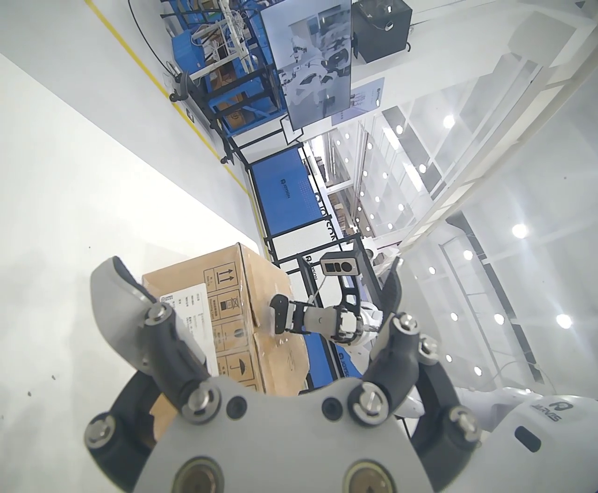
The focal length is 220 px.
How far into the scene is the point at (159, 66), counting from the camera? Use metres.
about 2.00 m
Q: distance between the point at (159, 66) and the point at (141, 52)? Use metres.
about 0.26 m
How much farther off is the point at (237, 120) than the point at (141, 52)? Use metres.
about 1.39 m
